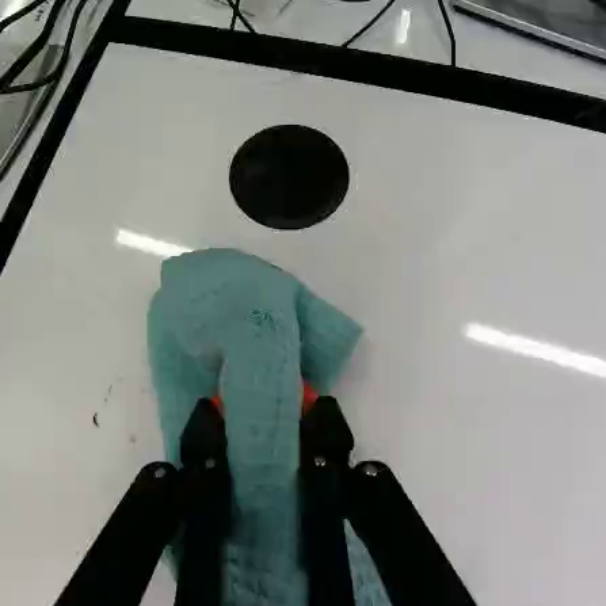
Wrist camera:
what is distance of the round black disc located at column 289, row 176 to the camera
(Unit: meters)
0.241
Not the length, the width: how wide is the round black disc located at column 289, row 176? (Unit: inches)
3.5
